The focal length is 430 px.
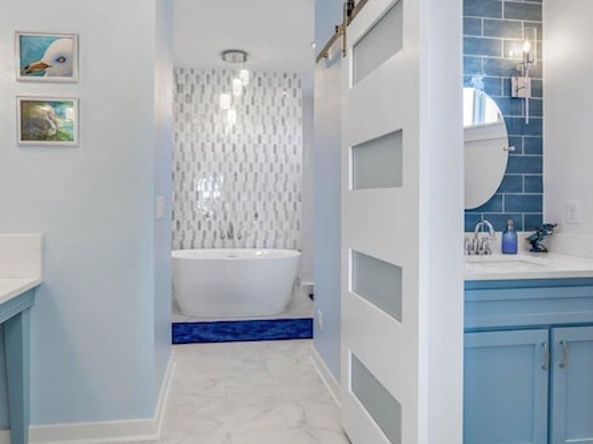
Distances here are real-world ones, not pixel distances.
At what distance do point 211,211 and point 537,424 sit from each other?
3909 mm

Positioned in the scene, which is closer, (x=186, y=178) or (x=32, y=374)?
(x=32, y=374)

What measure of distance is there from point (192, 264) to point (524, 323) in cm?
291

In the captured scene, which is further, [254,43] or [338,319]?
[254,43]

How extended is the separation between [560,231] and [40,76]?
273 cm

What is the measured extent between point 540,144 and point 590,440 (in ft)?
4.67

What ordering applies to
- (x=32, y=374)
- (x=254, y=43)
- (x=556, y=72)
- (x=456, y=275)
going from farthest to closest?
(x=254, y=43)
(x=556, y=72)
(x=32, y=374)
(x=456, y=275)

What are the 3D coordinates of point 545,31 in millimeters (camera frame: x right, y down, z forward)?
(1343, -1041, 2382)

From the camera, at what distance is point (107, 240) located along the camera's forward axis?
1.99 meters

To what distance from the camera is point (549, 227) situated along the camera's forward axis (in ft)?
7.68

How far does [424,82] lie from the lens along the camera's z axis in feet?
4.40

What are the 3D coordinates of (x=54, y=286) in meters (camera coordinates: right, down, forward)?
(-1.16, 0.31, 1.97)

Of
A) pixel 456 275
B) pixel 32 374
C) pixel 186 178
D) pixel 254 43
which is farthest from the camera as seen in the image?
pixel 186 178

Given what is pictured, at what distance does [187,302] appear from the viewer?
4.08 meters

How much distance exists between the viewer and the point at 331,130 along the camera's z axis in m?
2.68

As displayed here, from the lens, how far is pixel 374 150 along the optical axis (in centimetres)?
178

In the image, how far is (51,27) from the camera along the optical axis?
6.22 feet

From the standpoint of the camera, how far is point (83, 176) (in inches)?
77.0

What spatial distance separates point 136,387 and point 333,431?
1010 millimetres

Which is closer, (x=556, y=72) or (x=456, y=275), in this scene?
(x=456, y=275)

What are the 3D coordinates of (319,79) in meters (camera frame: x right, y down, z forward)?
(0.16, -1.00, 2.96)

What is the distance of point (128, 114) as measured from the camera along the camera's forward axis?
197 cm

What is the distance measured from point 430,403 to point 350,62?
1.47m
